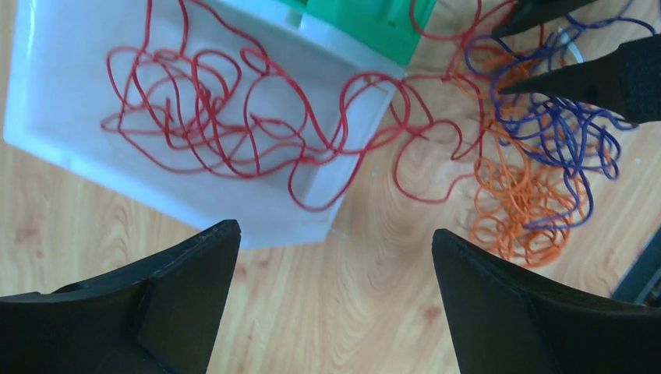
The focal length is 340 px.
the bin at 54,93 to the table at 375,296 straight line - 24 cm
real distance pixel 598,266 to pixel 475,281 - 21 cm
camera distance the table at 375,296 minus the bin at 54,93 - 10 cm
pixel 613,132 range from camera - 22 cm
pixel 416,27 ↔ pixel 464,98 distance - 7 cm
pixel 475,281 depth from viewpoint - 10 cm
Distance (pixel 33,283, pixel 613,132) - 48 cm
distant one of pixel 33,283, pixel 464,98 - Pixel 33,283
